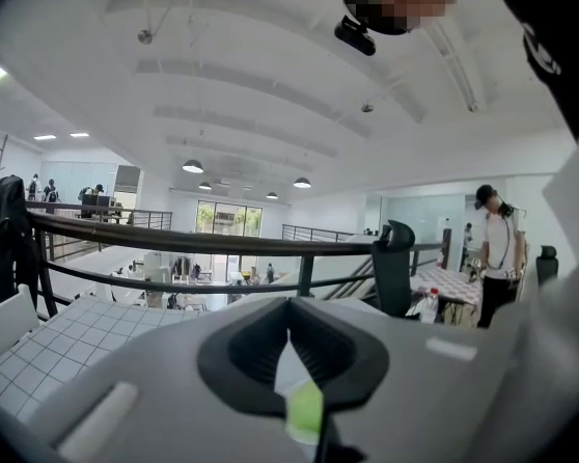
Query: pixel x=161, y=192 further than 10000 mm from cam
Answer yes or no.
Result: No.
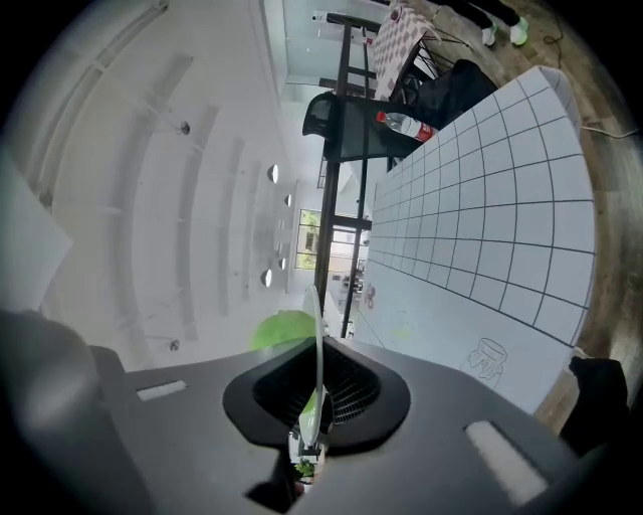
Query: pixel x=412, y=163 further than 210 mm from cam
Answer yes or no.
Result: Yes.
